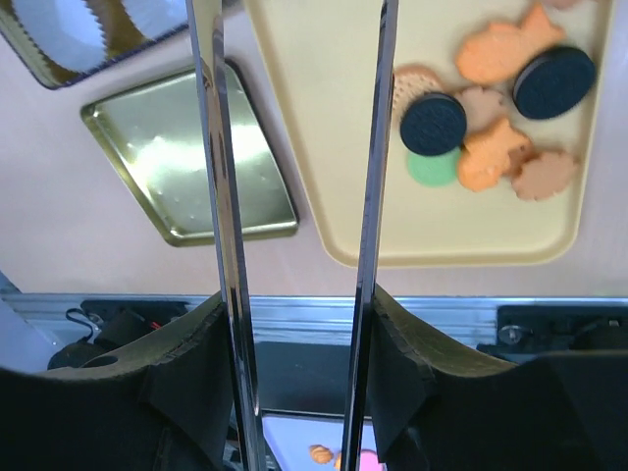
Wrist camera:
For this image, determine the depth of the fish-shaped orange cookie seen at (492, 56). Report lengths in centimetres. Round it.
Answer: That's 24 cm.
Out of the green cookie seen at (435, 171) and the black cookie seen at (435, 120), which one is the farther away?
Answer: I think the green cookie.
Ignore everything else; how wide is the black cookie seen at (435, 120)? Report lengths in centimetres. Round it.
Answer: I'd estimate 4 cm.
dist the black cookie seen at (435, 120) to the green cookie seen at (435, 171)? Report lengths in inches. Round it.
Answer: Around 2 in, point to point.
